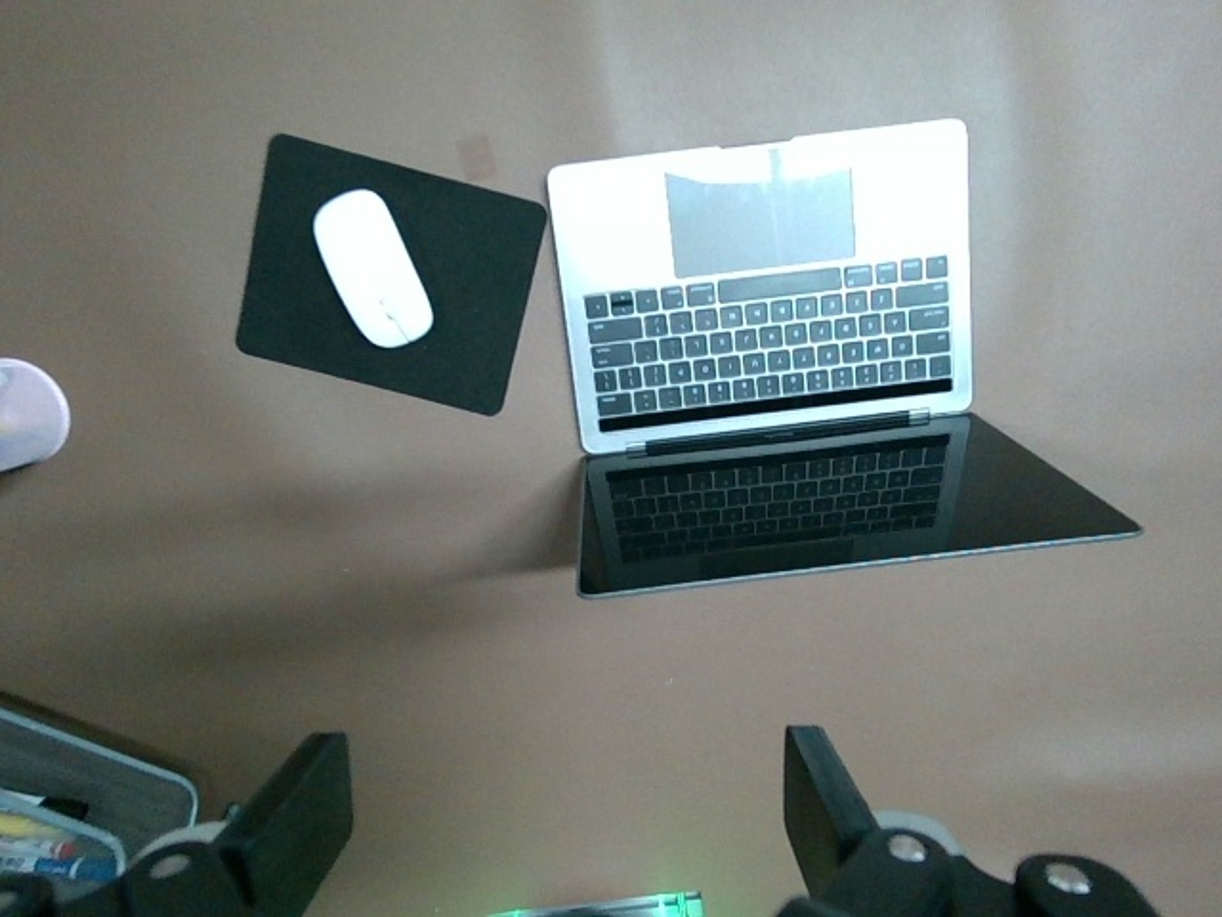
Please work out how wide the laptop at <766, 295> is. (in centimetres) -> 30.3cm
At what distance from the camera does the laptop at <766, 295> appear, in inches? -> 21.6in
